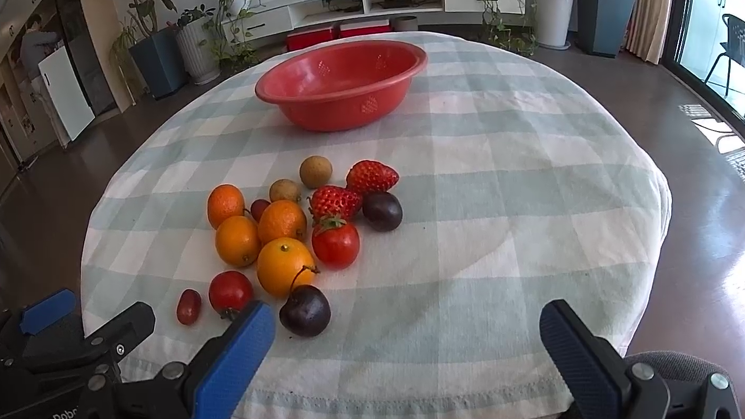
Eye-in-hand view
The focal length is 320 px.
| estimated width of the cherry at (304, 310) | 2.8 cm. |
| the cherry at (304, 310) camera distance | 16.7 cm. |
